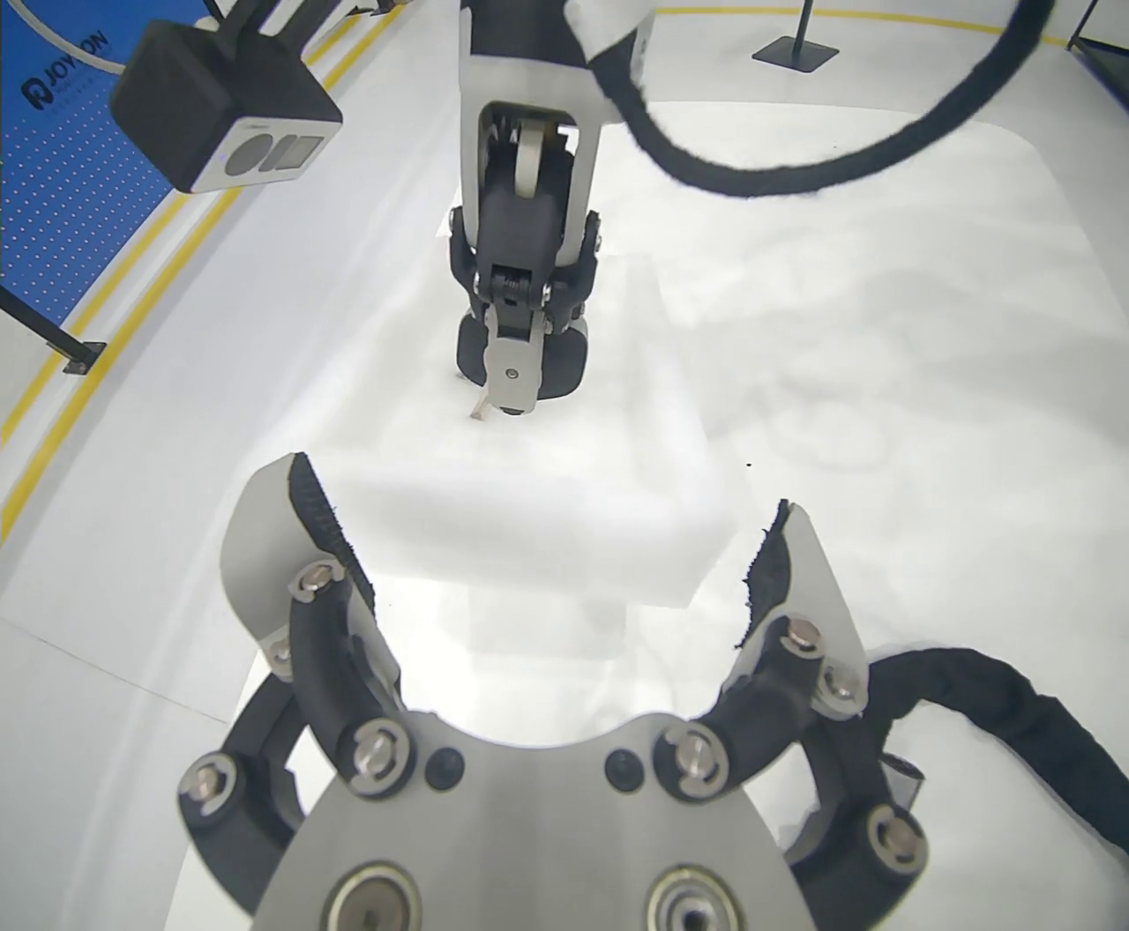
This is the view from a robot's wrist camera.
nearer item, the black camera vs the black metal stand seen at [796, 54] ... The black camera
